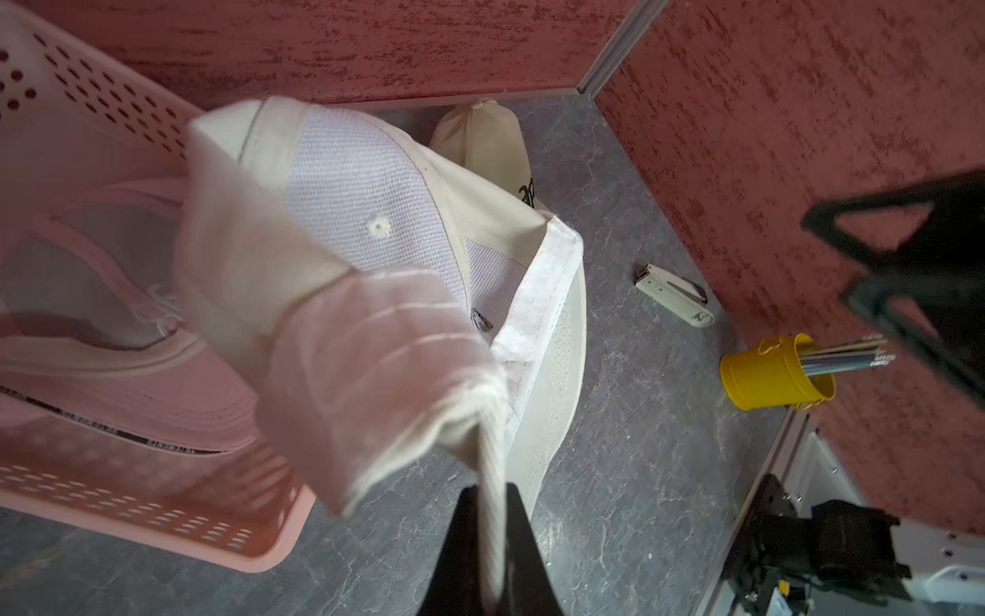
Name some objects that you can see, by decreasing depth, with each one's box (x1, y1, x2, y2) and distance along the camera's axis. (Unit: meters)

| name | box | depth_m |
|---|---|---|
| white stapler | [635, 264, 714, 328] | 0.586 |
| yellow bucket | [720, 334, 835, 411] | 0.533 |
| beige cap | [430, 99, 535, 207] | 0.386 |

